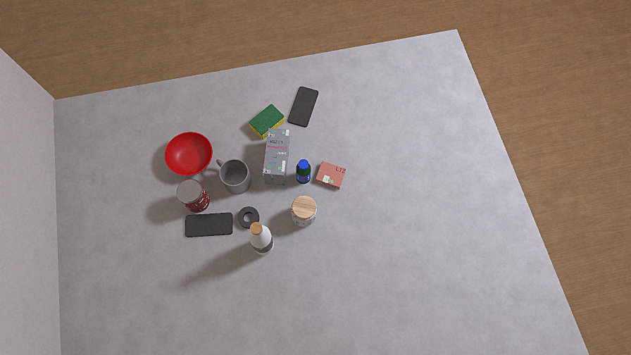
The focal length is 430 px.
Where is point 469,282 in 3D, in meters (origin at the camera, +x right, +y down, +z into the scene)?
(0.453, 0.310, 1.265)

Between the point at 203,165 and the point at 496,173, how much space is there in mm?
940

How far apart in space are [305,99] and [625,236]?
1.819 m

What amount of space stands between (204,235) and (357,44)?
64.49 inches

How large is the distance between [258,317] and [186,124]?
65.8cm

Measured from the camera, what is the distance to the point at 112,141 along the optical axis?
4.540ft

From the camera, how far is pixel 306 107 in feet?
4.711

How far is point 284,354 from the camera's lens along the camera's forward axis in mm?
1185

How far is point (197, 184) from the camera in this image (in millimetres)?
1227

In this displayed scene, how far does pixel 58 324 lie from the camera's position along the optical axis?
1186mm

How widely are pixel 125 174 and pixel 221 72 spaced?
467 millimetres

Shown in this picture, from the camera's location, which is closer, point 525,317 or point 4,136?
point 4,136

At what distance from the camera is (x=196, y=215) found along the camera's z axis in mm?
1301

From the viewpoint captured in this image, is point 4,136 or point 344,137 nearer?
point 4,136

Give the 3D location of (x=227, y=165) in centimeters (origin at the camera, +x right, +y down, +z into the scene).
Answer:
(-26.7, -3.5, 130.8)

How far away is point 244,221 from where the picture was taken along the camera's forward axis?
1288 millimetres

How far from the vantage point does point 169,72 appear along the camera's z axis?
7.841 feet

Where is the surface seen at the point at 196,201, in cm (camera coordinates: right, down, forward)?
(-33.9, 6.9, 121.8)

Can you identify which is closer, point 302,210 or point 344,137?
point 302,210

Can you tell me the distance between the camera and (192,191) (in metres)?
1.220

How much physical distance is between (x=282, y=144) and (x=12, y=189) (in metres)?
0.718
